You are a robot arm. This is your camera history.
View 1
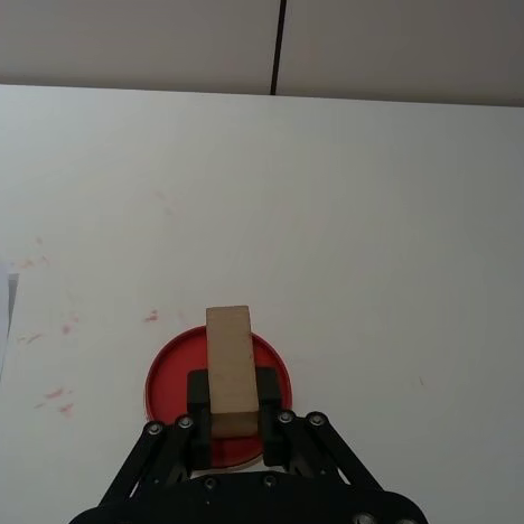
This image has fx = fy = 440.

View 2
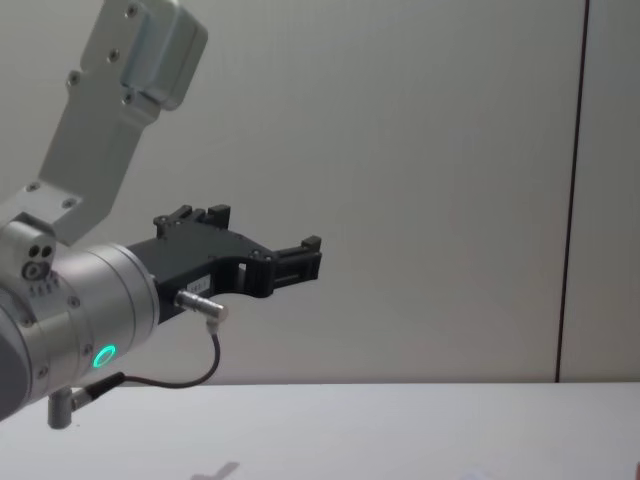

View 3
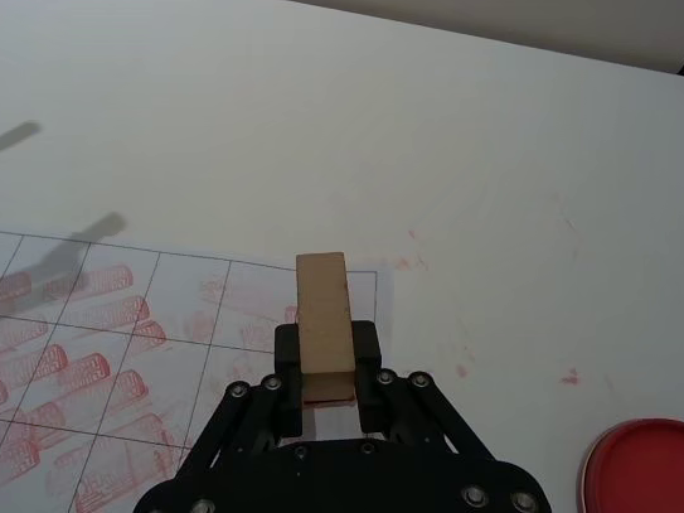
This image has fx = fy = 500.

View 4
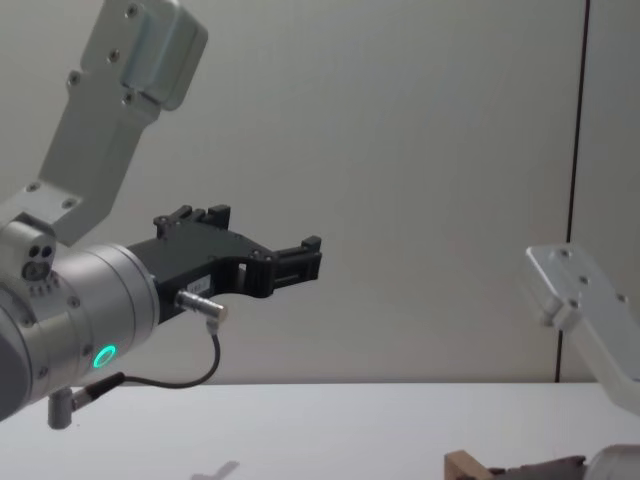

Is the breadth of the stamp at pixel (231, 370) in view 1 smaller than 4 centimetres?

Yes.

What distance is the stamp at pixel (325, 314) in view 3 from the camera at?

16.5 centimetres.

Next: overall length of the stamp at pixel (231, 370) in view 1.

4.9 centimetres.

